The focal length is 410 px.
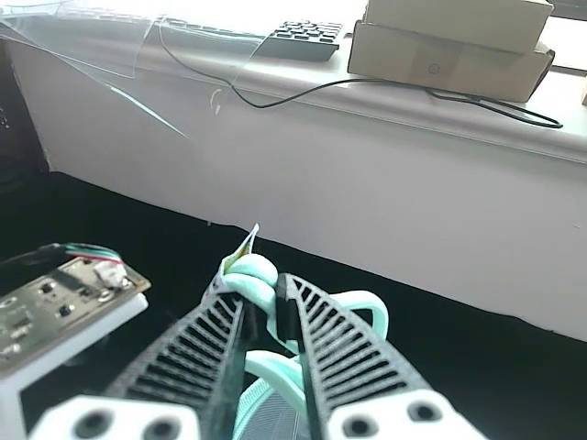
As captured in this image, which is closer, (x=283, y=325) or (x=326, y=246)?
(x=283, y=325)

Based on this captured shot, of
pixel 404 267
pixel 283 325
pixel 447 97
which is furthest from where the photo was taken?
pixel 404 267

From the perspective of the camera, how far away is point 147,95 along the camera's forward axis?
23.39 inches

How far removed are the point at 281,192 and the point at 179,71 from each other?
8.26 inches

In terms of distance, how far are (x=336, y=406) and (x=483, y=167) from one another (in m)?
0.442

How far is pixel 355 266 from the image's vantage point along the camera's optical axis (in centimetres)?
63.7

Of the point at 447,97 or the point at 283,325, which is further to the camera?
the point at 447,97

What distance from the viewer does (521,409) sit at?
47.4 cm

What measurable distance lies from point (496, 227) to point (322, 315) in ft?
1.504

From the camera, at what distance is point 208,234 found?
71.1 centimetres

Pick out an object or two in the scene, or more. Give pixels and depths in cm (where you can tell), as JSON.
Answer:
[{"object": "dark keyboard", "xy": [303, 39], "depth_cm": 45.9}, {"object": "clear plastic film", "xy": [82, 45]}, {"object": "brightly lit white ledge", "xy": [430, 212], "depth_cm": 53.1}, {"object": "thin black cable", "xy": [345, 82]}]

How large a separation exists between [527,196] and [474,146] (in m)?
0.087

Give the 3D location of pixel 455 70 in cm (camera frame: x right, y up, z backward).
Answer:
(14.7, 14.7, -40.6)

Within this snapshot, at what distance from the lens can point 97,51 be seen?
535mm

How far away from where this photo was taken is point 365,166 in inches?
20.78

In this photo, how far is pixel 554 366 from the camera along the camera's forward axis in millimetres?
526

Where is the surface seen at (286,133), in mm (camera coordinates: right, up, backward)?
(-25, 114, -540)

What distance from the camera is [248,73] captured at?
1.552ft
